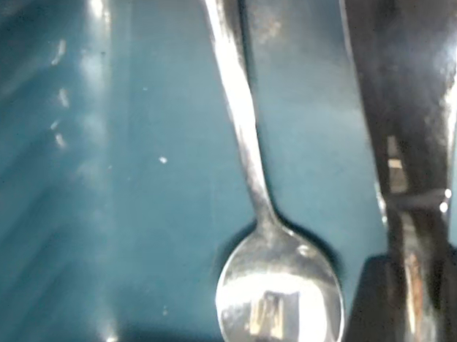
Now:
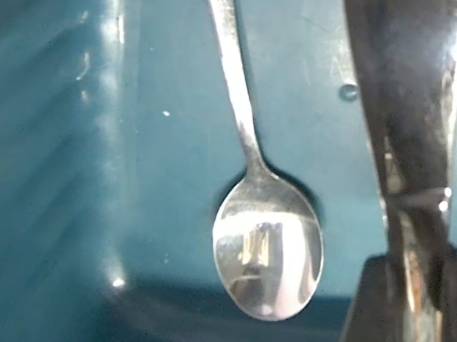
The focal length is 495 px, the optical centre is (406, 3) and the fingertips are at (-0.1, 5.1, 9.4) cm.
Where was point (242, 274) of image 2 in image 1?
out of view
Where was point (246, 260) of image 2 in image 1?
[255, 331]
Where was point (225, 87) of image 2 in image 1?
[231, 132]
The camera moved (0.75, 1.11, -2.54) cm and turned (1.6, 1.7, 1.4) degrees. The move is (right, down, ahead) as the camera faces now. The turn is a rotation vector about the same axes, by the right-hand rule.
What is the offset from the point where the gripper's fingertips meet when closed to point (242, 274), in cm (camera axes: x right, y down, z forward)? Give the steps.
In image 1: out of view, so can't triangulate
Depth: about 16.4 cm
Right of the camera: about -5.5 cm
Down from the camera: about 8.4 cm
From the fingertips = (right, down, depth) - fingertips = (-5.5, 8.4, 16.4) - (-0.1, 5.1, 9.4) = (-5.4, 3.3, 7.0) cm
Between the fingers? no
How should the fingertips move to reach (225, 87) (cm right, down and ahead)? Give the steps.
In image 1: (231, 132)
Lens distortion: small
With the camera's turn undone = (231, 132) rotated by (-1.6, -1.7, -1.4) degrees = (216, 153)
Parallax in y = 153 - 87 = 66 px
Pixels from centre = 153 - 3 = 150 px
Depth = (focal length * move down - pixels from centre * move ahead) / parallax = (495 * 1.11 - 150 * (-2.54)) / 66 = (549.45 - (-381)) / 66 = 930.45 / 66 = 14.1 cm
Right of the camera: about -5.2 cm
Down from the camera: about 2.2 cm
From the fingertips = (right, down, depth) - fingertips = (-5.2, 2.2, 14.1) - (-0.1, 5.1, 9.4) = (-5.1, -2.9, 4.7) cm
Between the fingers? no
